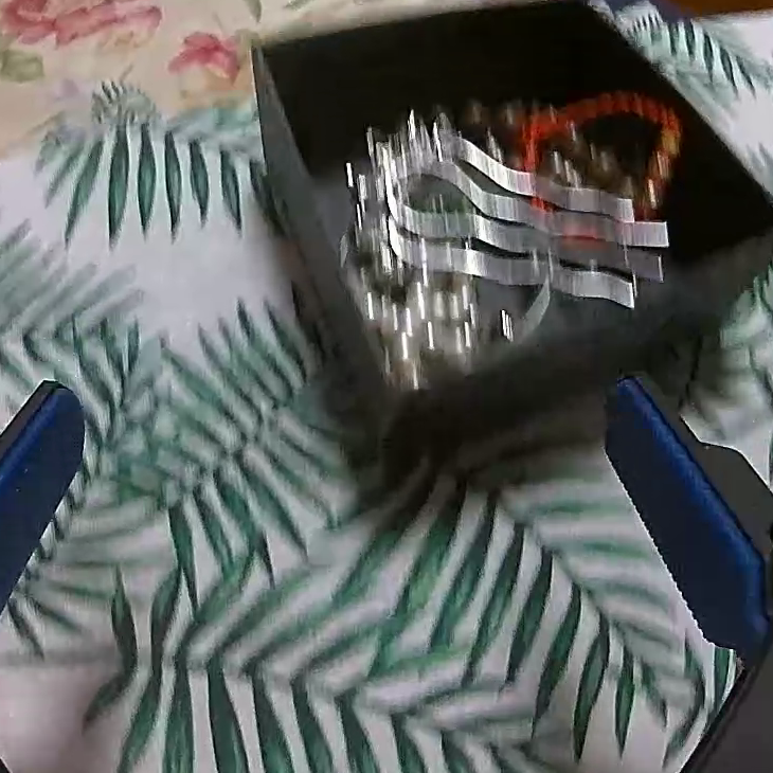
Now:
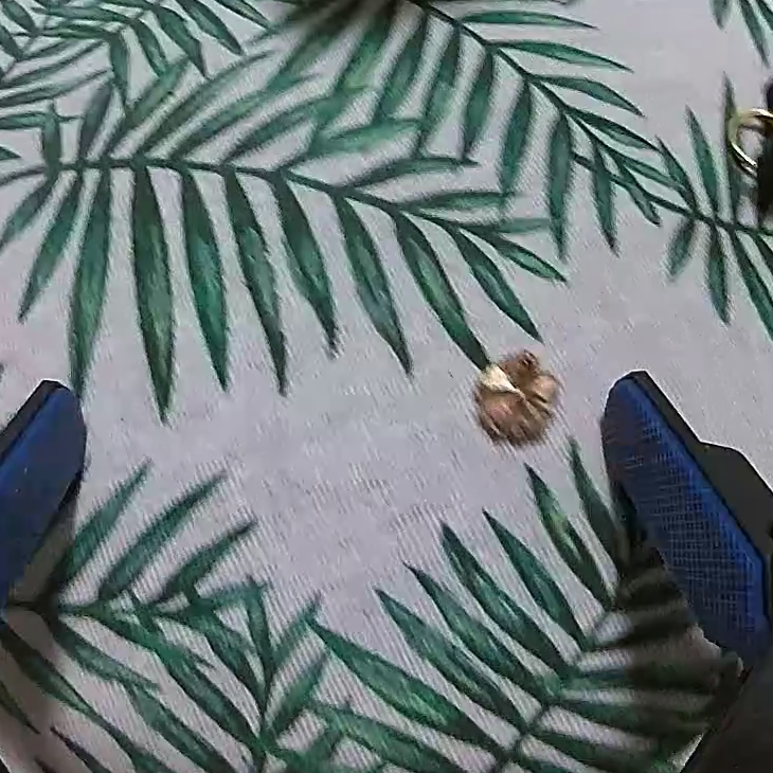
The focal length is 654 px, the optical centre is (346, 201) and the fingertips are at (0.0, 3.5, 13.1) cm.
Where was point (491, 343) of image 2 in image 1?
out of view
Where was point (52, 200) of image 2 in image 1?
[133, 687]
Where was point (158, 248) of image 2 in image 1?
[237, 750]
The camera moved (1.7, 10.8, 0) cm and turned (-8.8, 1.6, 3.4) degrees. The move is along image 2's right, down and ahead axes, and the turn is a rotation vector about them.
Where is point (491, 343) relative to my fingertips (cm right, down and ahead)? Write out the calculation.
Match in image 1: out of view, so can't triangulate
Depth by eye ~ 12.3 cm
Right of the camera = (x - centre x) * depth / focal length = (491 - 346) * 12.3 / 654 = 2.7 cm
Down from the camera = (y - centre y) * depth / focal length = (343 - 201) * 12.3 / 654 = 2.7 cm
From the fingertips = (right, down, depth) - fingertips = (2.7, 2.7, 12.3) - (0.0, 3.5, 13.1) = (2.7, -0.8, -0.8) cm
Between the fingers? maybe
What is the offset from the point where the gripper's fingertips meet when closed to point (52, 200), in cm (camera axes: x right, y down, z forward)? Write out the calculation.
Match in image 1: (133, 687)
Lens distortion: too large to triangulate
Depth by eye ~ 14.2 cm
Right of the camera ~ -6.9 cm
Down from the camera ~ 0.0 cm
From the fingertips = (right, down, depth) - fingertips = (-6.9, 0.0, 14.2) - (0.0, 3.5, 13.1) = (-6.9, -3.5, 1.1) cm
Between the fingers? no
